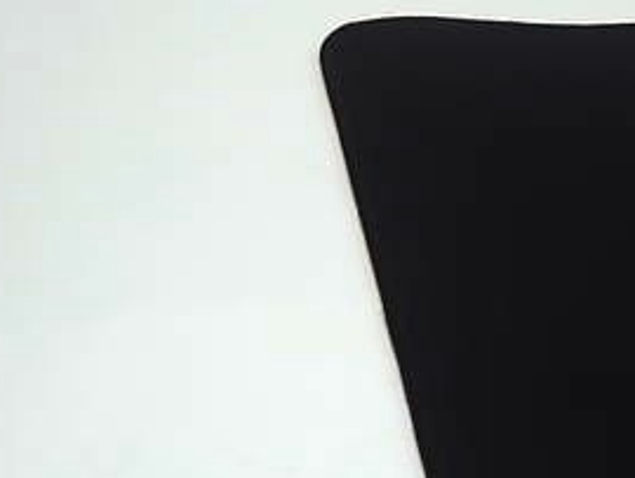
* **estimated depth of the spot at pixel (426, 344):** 27 centimetres
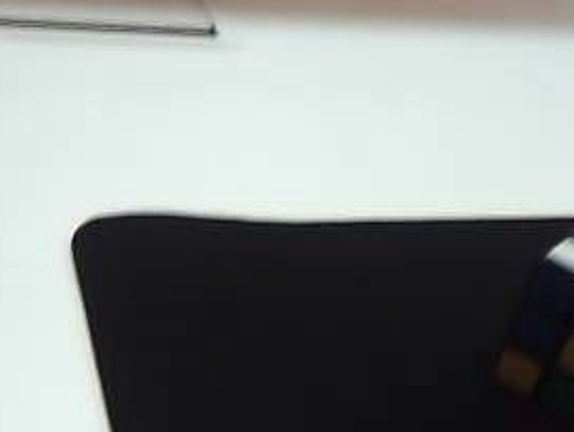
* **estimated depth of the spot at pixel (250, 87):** 55 centimetres
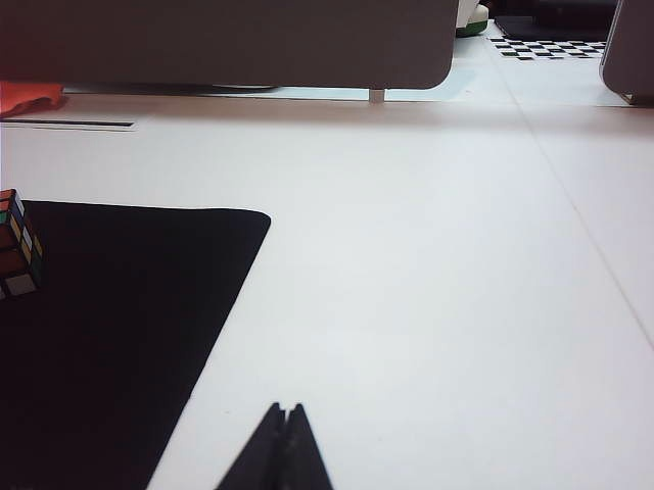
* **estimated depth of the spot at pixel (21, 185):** 49 centimetres
